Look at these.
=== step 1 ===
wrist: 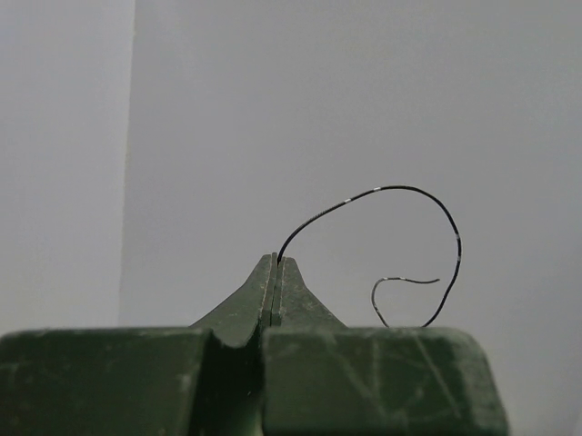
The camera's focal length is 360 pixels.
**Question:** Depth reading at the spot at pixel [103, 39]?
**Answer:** 52.5 centimetres

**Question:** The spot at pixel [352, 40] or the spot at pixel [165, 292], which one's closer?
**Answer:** the spot at pixel [352, 40]

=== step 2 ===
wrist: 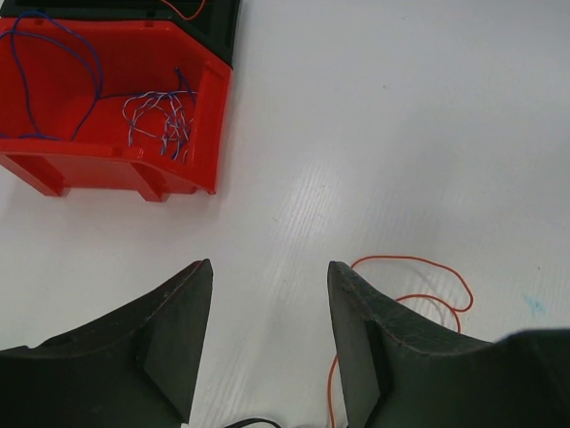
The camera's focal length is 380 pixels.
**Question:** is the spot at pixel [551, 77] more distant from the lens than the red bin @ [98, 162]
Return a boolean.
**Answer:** true

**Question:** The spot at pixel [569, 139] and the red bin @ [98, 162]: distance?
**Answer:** 38.9 centimetres

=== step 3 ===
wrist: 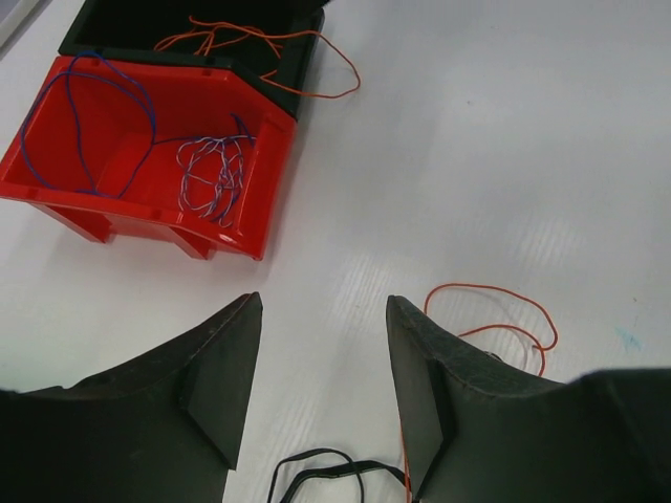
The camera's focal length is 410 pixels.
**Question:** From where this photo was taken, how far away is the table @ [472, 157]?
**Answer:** 33.7 centimetres

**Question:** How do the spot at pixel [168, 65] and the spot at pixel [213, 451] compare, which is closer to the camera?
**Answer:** the spot at pixel [213, 451]

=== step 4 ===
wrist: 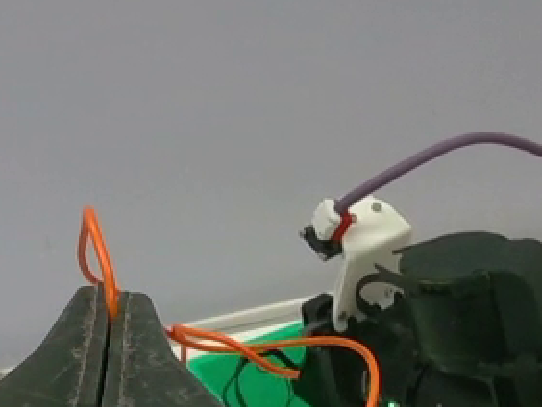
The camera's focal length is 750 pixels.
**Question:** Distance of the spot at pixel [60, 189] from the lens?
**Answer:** 73.7 centimetres

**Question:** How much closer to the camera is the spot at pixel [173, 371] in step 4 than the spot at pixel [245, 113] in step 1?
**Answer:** 57.5 centimetres

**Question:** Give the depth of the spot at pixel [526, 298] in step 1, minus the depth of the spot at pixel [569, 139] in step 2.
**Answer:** 48.1 centimetres

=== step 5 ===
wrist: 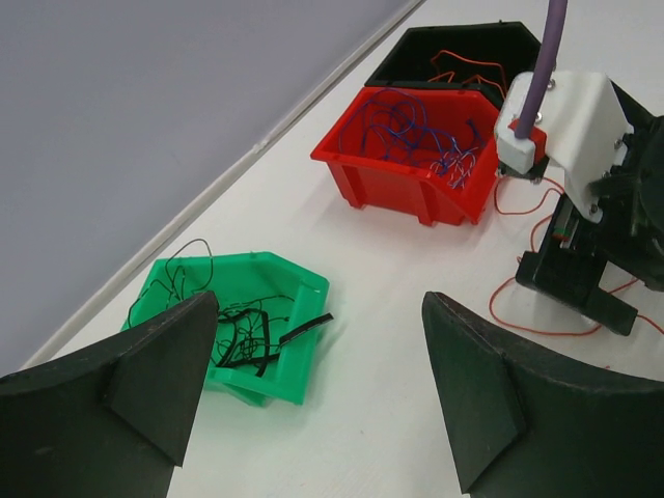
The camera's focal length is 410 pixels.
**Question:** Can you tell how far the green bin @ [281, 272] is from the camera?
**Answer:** 38.1 centimetres

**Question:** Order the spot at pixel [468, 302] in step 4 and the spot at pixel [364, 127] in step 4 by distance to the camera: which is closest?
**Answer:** the spot at pixel [468, 302] in step 4

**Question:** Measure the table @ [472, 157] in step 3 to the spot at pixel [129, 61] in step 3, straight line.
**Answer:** 27.3 centimetres

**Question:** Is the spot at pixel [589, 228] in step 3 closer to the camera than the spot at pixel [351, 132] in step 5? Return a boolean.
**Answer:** true

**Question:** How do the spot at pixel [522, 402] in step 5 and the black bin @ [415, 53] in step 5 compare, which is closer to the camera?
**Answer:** the spot at pixel [522, 402] in step 5

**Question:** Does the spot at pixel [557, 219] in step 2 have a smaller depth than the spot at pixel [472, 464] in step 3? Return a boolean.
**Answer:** false

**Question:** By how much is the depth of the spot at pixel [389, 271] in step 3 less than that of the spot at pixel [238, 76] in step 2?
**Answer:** 5.8 centimetres

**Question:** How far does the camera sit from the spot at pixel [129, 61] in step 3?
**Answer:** 29.5 centimetres

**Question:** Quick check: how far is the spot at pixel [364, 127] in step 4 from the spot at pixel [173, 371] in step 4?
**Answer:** 69.5 centimetres

